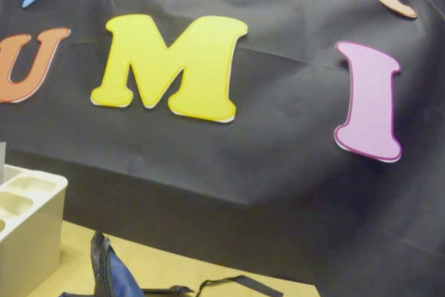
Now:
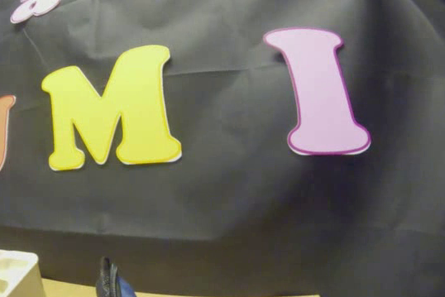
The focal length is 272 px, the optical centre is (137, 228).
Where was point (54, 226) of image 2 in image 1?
[78, 158]
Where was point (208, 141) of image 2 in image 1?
[261, 113]
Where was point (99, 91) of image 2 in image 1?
[167, 43]
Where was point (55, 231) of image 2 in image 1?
[77, 163]
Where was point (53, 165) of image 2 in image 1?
[94, 99]
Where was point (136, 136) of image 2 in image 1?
[193, 90]
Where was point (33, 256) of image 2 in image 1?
[62, 180]
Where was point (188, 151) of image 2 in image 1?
[240, 117]
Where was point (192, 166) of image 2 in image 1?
[240, 131]
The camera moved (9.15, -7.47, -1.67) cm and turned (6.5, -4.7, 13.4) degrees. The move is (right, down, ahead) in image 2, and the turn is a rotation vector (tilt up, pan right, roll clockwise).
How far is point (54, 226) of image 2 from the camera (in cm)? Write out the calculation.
Same point in image 1: (78, 158)
Lens distortion: too large to triangulate
Depth by eye ≈ 69.3 cm
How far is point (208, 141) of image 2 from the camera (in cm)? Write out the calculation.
Same point in image 1: (261, 113)
Lens distortion: too large to triangulate
Depth by eye ≈ 48.5 cm
